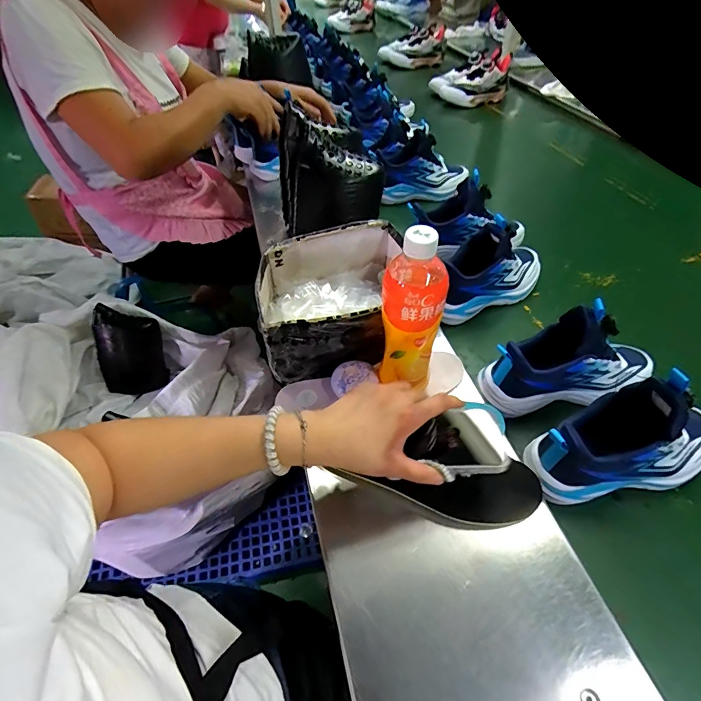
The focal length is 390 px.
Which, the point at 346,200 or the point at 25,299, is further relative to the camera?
the point at 25,299

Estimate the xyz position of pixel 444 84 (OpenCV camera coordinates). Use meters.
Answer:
(0.299, -0.846, 1.234)

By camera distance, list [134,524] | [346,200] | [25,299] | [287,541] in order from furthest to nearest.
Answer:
[25,299], [287,541], [134,524], [346,200]

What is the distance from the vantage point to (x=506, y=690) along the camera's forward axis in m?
0.309

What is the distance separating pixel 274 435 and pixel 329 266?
0.312m

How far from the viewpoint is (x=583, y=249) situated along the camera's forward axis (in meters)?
0.897

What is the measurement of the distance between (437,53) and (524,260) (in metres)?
1.317

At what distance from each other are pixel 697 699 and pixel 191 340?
1027 millimetres

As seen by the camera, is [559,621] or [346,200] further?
[346,200]

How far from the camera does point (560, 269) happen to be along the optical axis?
0.675 m

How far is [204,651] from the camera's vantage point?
0.337 meters

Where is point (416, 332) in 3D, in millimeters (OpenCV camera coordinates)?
(68, -19, 398)

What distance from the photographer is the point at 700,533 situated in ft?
1.350

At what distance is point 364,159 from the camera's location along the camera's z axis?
1.973 ft

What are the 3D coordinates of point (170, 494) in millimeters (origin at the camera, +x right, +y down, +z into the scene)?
(-154, 123, 333)

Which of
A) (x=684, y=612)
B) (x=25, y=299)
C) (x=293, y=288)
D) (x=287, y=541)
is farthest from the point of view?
(x=25, y=299)

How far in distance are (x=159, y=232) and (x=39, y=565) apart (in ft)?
2.920

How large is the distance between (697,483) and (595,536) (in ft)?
0.470

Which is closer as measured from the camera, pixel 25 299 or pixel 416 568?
pixel 416 568

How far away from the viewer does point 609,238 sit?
887mm

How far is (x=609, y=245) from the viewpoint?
2.906 feet

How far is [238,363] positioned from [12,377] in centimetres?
51.3

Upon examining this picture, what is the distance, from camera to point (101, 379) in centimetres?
101.4
